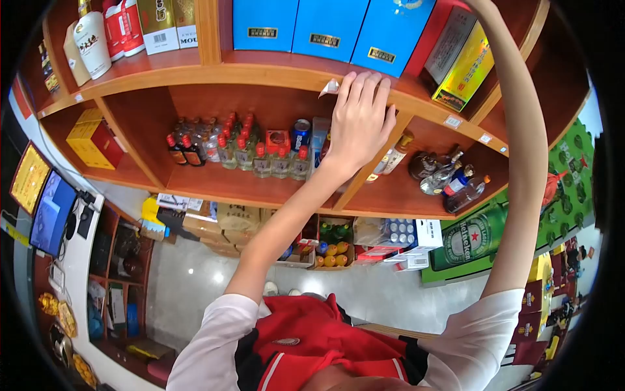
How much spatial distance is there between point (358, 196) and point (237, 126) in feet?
1.763

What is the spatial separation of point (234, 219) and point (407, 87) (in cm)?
82.0

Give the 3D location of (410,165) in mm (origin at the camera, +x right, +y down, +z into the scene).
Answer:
(486, -82, 802)

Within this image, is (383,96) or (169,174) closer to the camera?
(383,96)

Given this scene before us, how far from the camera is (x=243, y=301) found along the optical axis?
0.258 metres

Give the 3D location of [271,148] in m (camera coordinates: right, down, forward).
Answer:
(-0.104, -0.118, 0.661)

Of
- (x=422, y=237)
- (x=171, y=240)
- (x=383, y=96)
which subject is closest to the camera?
(x=383, y=96)

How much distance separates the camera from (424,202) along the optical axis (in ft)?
2.559

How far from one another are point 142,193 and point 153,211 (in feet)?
3.818

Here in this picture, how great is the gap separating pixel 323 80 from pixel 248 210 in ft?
2.503

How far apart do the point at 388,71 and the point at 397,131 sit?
0.116 m

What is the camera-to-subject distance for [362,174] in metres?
0.486

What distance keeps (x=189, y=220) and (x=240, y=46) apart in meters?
0.879

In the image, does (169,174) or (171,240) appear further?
(171,240)

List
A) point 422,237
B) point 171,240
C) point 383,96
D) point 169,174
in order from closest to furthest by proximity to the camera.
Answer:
point 383,96, point 169,174, point 422,237, point 171,240

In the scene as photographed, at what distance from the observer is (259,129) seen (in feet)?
2.312

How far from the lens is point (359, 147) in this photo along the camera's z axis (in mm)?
290

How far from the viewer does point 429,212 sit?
2.501ft

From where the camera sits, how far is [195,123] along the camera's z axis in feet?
2.102

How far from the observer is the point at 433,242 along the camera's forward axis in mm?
1073

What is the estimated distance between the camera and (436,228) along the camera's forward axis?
3.670 ft

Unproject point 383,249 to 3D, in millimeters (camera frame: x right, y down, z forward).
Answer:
(525, 423, 1172)
